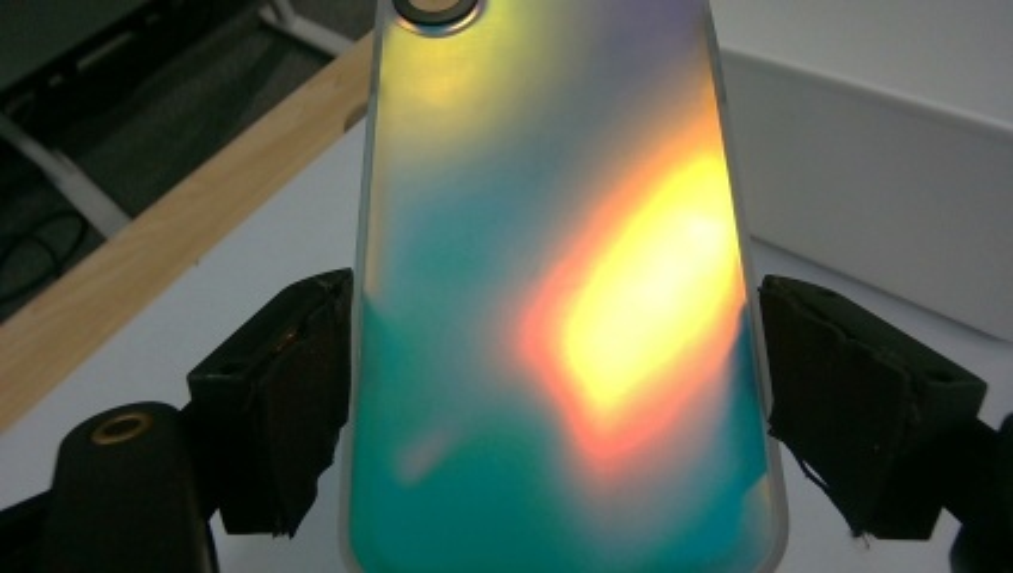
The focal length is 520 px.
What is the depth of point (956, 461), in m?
0.064
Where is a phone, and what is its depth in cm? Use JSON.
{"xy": [565, 450], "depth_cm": 8.4}
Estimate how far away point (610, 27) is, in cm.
10.1
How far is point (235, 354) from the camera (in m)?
0.068
